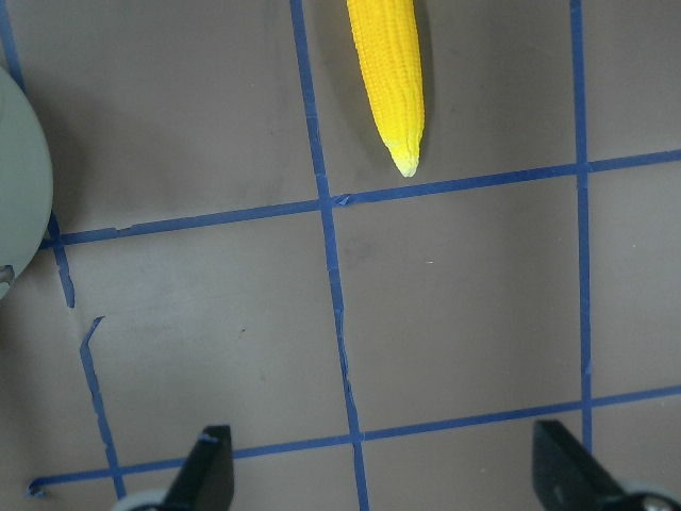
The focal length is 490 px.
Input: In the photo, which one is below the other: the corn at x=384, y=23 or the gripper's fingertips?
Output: the gripper's fingertips
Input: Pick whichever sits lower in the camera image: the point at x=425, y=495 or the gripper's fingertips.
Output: the point at x=425, y=495
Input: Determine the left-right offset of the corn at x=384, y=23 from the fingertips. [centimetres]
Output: right by 1.8 cm
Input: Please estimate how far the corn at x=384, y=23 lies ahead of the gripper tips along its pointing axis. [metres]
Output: 0.239 m
